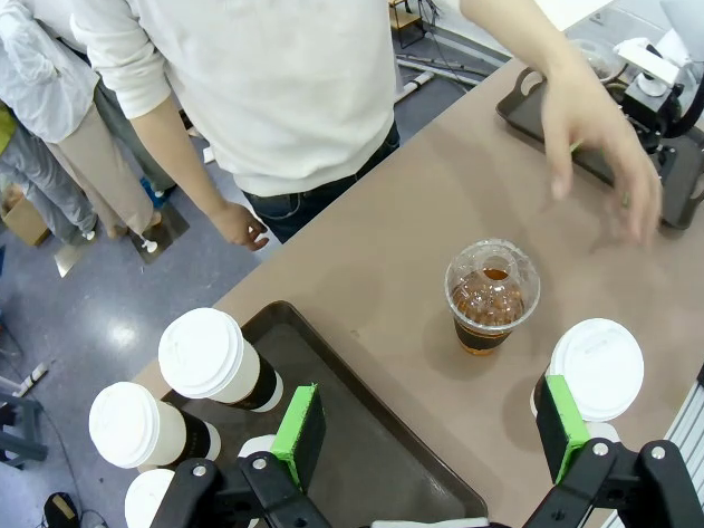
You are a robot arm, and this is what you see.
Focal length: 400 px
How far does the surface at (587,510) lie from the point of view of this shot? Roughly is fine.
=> about 6 centimetres
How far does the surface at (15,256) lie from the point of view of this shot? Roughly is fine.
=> about 222 centimetres
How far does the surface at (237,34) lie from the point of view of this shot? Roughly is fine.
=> about 42 centimetres
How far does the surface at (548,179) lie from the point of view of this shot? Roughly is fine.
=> about 58 centimetres
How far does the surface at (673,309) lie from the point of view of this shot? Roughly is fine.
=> about 44 centimetres
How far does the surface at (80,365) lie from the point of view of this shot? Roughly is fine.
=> about 165 centimetres
